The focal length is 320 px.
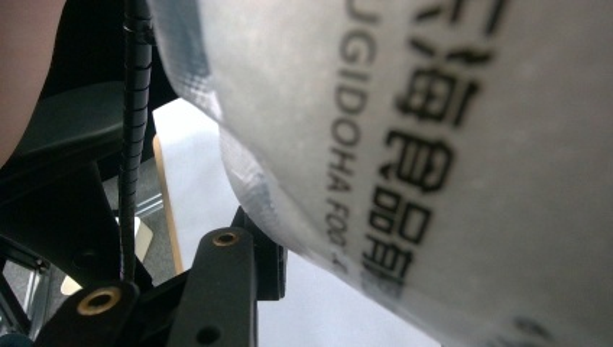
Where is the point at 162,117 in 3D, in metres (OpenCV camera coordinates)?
(-0.168, -0.065, 0.367)

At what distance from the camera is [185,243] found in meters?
0.249

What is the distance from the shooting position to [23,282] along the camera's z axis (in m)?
1.146

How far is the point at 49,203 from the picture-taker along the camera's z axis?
247 mm

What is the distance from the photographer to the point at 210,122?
1.113 ft

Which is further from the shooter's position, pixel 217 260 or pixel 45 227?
pixel 45 227

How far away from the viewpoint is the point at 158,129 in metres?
0.355

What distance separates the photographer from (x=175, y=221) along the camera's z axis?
10.48 inches

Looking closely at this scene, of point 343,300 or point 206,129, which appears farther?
point 206,129

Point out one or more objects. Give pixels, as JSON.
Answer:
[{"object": "printed pouch", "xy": [434, 145]}]

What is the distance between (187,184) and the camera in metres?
0.290

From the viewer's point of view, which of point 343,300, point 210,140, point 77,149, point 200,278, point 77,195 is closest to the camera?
point 200,278

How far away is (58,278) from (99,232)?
1.136 metres

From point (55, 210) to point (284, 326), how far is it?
0.211 m

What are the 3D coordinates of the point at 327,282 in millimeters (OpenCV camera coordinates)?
(14, 70, 200)

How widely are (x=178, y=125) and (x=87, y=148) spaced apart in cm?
14.0

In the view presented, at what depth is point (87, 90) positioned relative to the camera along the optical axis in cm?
26.0
